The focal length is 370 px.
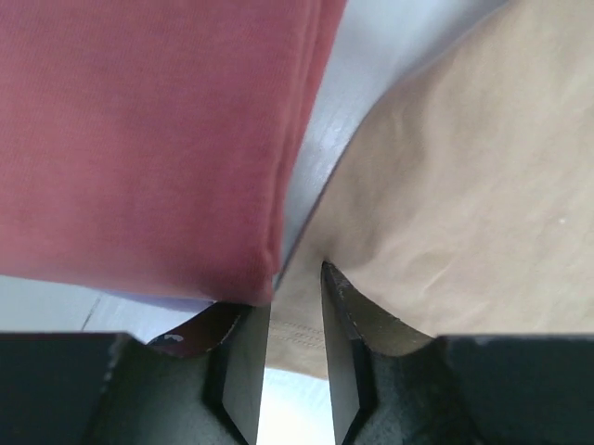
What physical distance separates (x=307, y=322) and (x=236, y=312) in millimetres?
69

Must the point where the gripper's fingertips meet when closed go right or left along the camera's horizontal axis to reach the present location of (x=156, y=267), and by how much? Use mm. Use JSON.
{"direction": "left", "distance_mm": 34}

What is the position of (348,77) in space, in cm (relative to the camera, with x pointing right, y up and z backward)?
(1.7, 5.4, -12.9)

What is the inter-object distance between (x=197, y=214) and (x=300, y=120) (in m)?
0.038

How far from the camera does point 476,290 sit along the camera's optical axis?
0.514 ft

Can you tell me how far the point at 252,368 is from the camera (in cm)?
9.4

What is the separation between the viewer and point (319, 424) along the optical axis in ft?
0.564

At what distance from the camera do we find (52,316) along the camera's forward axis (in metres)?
0.147

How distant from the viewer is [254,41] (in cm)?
7.9

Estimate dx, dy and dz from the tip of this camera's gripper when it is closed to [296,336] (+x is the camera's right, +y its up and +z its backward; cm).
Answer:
(0.0, -2.9, -0.8)

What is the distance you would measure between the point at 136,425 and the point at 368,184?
0.388 feet

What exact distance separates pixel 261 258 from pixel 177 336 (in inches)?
1.02

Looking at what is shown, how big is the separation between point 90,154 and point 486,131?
13.3 cm

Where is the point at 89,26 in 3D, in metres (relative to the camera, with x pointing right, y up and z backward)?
(-0.044, 0.042, -0.075)

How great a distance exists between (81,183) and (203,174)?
0.028 meters

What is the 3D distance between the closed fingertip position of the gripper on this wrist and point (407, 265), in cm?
4.7

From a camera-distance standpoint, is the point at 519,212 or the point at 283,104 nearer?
the point at 283,104

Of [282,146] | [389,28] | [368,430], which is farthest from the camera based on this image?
[389,28]

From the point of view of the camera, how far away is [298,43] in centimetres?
8.1

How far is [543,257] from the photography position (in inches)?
6.07

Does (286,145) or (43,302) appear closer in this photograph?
(286,145)

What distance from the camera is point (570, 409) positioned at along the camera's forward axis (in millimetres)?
30

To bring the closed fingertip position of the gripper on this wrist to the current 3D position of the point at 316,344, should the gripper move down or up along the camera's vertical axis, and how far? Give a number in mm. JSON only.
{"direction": "down", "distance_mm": 34}

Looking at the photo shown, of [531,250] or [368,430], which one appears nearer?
[368,430]

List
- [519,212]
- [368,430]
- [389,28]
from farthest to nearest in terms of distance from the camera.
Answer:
[519,212]
[389,28]
[368,430]

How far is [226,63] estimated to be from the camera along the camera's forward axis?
79 mm

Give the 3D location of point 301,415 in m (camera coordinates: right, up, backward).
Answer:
(0.001, -0.088, -0.170)
